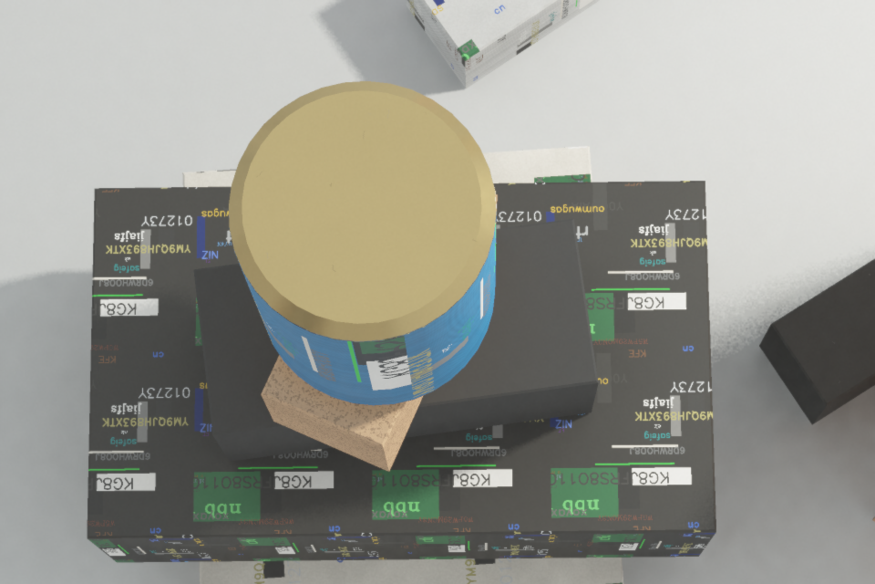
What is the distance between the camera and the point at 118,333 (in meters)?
0.920

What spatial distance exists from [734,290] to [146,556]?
259 millimetres

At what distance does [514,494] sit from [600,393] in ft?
0.156

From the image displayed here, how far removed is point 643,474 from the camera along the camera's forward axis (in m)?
0.906

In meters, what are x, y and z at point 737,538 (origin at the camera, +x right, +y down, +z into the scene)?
(0.118, 0.097, 1.005)

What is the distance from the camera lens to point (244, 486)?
0.907 meters

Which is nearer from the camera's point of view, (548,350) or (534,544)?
(548,350)

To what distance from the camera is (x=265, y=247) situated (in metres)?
0.698

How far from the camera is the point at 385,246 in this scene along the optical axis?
0.697 metres

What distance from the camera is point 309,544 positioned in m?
0.927

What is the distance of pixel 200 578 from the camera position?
979mm

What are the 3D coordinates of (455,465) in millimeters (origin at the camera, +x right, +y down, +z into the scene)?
(6, 62, 908)

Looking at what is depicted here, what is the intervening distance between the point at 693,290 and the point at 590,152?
5.34 inches

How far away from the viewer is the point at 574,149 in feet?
3.322

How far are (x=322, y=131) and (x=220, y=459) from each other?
0.769ft

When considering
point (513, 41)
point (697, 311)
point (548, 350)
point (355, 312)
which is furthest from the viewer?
point (513, 41)

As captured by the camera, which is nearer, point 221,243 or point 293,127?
point 293,127
